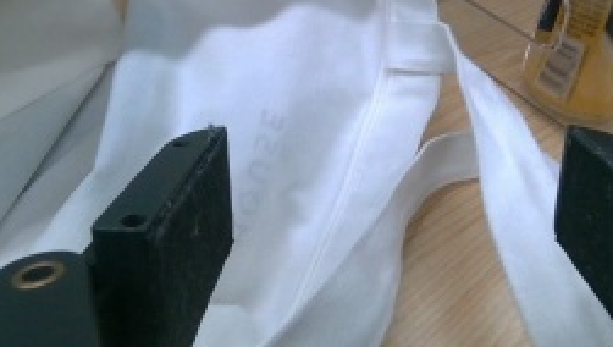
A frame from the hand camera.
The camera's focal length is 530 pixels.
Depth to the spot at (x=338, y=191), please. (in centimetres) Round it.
Depth: 21 cm.
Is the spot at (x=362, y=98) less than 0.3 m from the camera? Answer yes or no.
Yes
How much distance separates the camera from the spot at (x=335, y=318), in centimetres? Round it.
Depth: 19 cm.
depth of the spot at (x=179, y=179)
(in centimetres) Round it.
Somewhere near 8 cm.
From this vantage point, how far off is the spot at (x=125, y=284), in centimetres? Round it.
7 cm from the camera.
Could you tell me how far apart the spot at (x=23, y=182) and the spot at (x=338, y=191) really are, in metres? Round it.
Straight line: 0.13 m.
